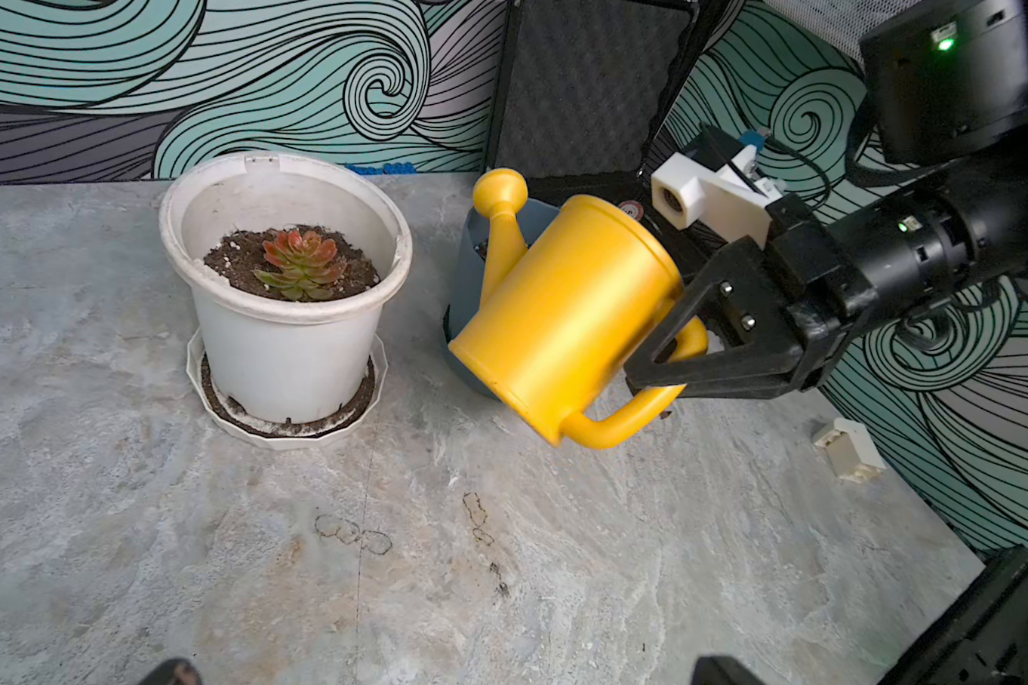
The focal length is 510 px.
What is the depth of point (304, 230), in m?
0.420
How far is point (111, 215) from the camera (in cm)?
50.3
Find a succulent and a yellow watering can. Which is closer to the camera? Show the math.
Succulent: pixel (303, 259), depth ≈ 37.3 cm
Yellow watering can: pixel (580, 293), depth ≈ 28.6 cm
Comparison: 28.6 < 37.3
Closer: yellow watering can
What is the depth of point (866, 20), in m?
0.601
